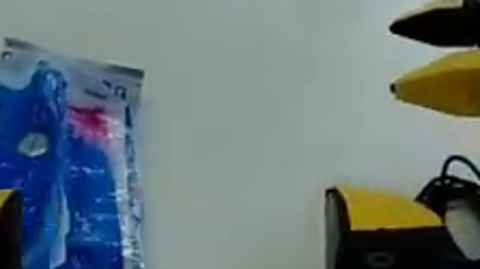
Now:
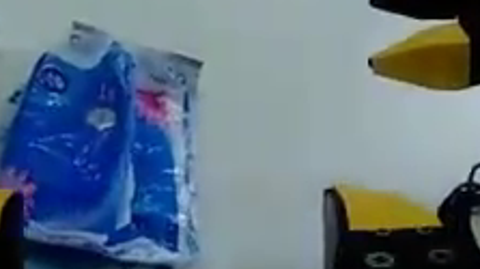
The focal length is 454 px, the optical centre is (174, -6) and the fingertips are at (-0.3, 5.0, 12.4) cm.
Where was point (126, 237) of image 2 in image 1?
out of view
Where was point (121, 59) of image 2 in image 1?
[51, 78]
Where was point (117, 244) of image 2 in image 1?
out of view
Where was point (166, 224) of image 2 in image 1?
[110, 255]
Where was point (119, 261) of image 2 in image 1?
out of view
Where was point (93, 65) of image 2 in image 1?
[25, 85]
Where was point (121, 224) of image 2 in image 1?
[56, 263]
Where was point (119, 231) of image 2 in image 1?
out of view
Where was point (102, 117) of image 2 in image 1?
[34, 143]
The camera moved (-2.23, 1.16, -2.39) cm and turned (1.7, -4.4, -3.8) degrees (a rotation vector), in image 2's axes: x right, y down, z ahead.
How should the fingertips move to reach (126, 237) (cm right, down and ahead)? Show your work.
Same point in image 1: out of view, so can't triangulate
Depth ~ 19.9 cm
Right of the camera ~ -2.3 cm
Down from the camera ~ 11.9 cm
From the fingertips = (right, down, depth) - fingertips = (-2.3, 11.9, 19.9) - (-0.3, 5.0, 12.4) = (-2.0, 6.9, 7.5) cm
If I closed now, would that point be between the fingertips? no
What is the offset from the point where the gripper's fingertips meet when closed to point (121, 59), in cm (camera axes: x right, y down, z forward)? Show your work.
Same point in image 1: (51, 78)
Lens distortion: too large to triangulate
Depth ~ 27.7 cm
Right of the camera = (x - centre x) * depth / focal length = (121 - 174) * 27.7 / 454 = -3.2 cm
Down from the camera = (y - centre y) * depth / focal length = (59 - (-6)) * 27.7 / 454 = 4.0 cm
From the fingertips = (right, down, depth) - fingertips = (-3.2, 4.0, 27.7) - (-0.3, 5.0, 12.4) = (-2.9, -1.0, 15.3) cm
If I closed now, would that point be between the fingertips? no
